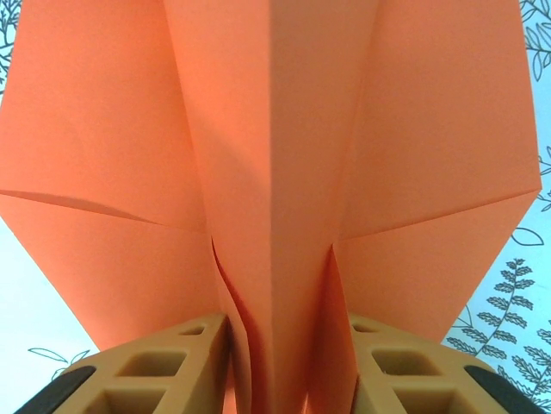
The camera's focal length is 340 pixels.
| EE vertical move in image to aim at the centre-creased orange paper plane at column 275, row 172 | up |
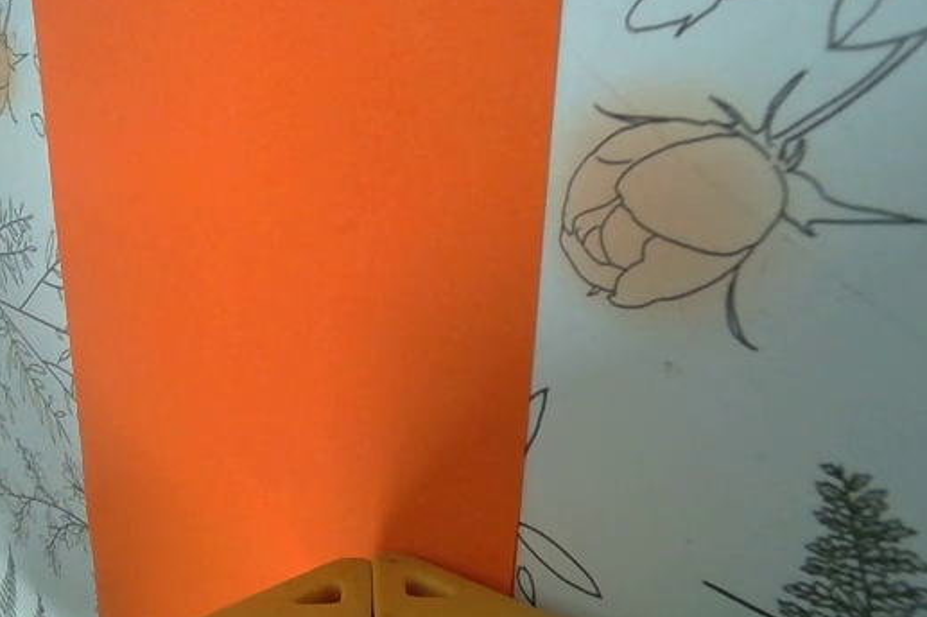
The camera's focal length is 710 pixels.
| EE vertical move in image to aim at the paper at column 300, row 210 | up |
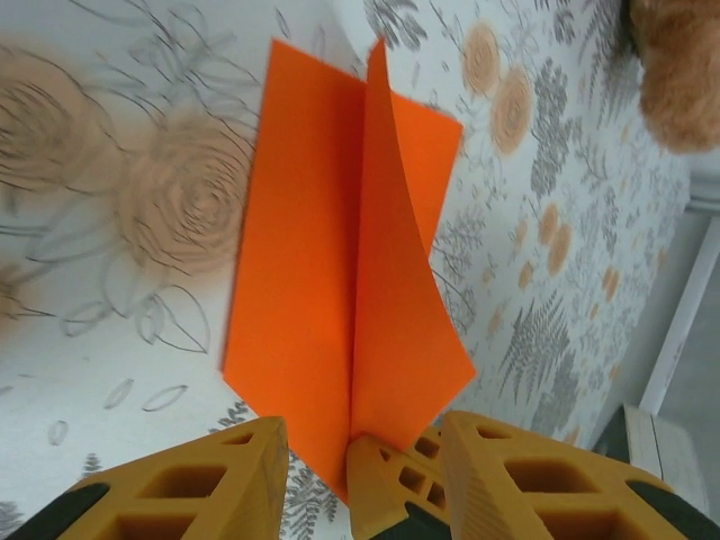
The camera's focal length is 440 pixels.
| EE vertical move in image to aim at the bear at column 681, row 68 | up |
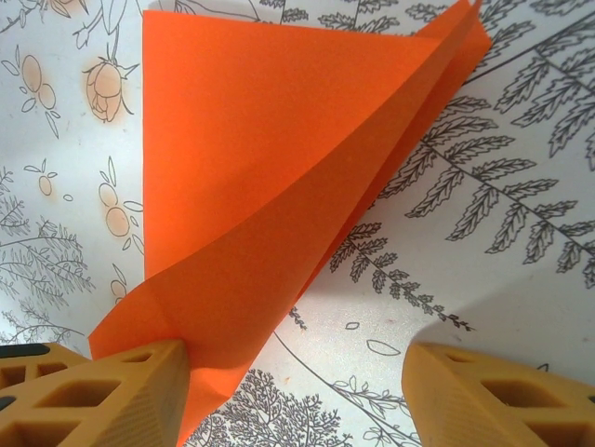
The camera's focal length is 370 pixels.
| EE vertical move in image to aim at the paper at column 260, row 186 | up |
